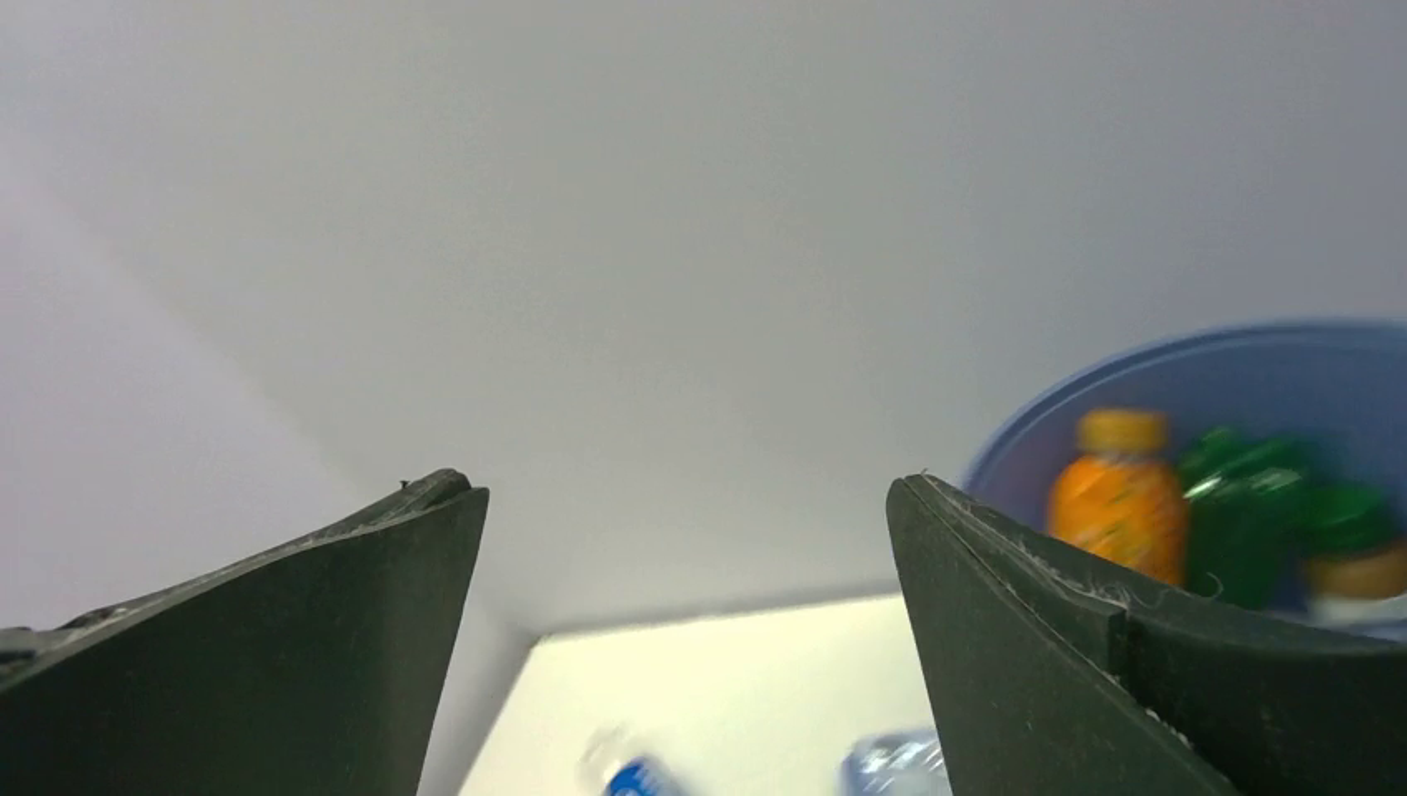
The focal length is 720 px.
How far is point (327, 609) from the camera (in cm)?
8.8
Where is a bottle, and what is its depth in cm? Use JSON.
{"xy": [1115, 513], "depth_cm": 38.0}
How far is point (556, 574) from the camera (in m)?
0.898
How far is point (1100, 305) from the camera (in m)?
0.487
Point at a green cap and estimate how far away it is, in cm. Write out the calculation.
Pixel: (1351, 526)
Endpoints: (1351, 485), (1351, 554)
Apparent size = 554 - 485 = 69 px
Real size ≈ 3.6 cm
Depth = focal length × real size / apparent size = 720 × 3.6 / 69 = 37.6 cm
